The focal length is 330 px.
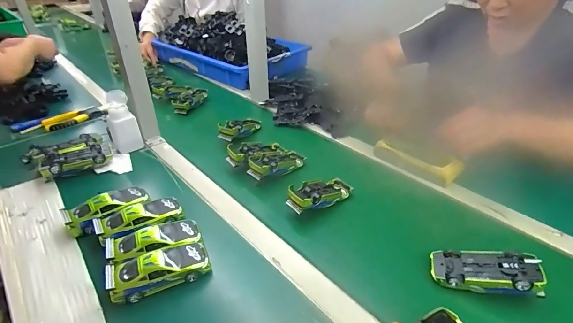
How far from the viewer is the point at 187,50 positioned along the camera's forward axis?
1188 mm

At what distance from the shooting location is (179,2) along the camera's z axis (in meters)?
1.533

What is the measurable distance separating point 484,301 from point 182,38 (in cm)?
119.6

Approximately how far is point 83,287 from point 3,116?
0.737 metres

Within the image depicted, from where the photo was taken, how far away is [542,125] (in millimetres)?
577

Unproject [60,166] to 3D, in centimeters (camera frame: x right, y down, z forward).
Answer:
(-44.6, 1.1, 64.3)

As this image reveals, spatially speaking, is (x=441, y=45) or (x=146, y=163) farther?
(x=441, y=45)

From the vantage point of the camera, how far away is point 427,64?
2.976 feet

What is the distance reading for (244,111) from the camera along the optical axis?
93.1 centimetres

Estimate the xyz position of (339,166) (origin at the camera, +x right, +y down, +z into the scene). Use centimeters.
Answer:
(11.9, 1.2, 72.8)

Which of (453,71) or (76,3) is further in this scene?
(76,3)

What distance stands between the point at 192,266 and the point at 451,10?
86.6 cm

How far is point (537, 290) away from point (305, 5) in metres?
1.742

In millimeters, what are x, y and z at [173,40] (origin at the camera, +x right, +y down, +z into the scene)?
(-432, -463, 1248)

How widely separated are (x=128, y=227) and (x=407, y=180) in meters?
0.515

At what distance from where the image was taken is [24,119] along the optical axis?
2.863 feet

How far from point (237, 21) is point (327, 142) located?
548 millimetres

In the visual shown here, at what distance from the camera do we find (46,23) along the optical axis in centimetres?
207.8

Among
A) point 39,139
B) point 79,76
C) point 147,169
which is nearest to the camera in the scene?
point 147,169

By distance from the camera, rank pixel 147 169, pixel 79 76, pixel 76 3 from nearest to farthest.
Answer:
1. pixel 147 169
2. pixel 79 76
3. pixel 76 3

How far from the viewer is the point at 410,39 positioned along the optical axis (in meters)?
0.913

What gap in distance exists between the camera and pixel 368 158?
2.362 feet

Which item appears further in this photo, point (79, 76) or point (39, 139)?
point (79, 76)
